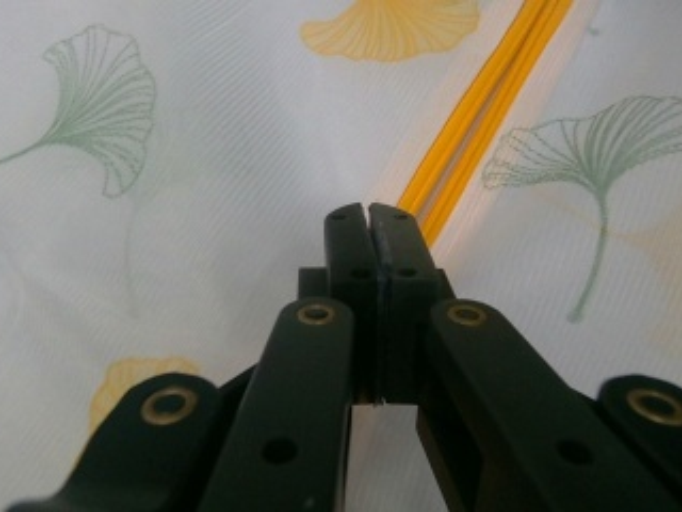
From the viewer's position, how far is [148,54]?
128mm

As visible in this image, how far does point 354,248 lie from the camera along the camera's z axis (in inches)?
3.25

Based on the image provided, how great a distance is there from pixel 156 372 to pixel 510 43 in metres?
0.128

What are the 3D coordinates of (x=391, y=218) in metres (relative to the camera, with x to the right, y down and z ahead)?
(0.010, -0.007, 0.091)

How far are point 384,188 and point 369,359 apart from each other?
0.053 m

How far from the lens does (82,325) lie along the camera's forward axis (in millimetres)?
102

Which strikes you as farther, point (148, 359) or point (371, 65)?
point (371, 65)

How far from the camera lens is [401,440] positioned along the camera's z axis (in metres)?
0.092

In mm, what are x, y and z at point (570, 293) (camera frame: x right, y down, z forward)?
(54, 9, 109)

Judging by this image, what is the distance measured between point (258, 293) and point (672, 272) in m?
0.099

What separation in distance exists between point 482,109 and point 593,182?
0.034m

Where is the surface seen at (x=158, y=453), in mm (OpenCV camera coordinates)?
(-19, 21, 48)

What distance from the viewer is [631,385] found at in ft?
0.187

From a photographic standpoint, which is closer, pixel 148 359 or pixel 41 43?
pixel 148 359

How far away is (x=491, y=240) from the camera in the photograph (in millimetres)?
113

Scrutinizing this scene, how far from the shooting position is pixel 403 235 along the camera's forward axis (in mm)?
85

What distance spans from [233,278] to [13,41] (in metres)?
0.100

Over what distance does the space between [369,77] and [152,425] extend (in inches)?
4.18

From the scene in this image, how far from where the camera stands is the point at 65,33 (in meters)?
0.131

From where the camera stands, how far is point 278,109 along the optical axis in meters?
0.123
